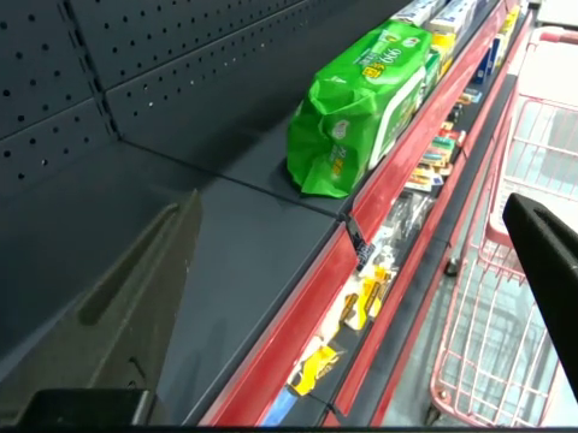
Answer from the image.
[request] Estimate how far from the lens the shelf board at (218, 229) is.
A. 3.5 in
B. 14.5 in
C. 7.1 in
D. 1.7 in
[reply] B.
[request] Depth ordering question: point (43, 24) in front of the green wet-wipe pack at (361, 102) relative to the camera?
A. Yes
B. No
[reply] B.
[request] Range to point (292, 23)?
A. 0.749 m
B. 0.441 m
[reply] A.
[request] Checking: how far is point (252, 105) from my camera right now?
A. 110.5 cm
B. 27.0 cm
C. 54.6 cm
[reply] C.
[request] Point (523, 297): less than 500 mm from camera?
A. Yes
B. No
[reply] B.
